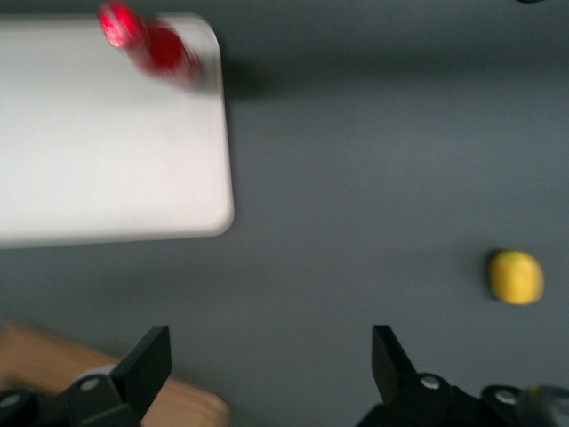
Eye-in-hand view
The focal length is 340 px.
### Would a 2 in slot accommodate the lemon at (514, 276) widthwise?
nope

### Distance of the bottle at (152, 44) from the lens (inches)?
11.7

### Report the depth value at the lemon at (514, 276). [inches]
18.0

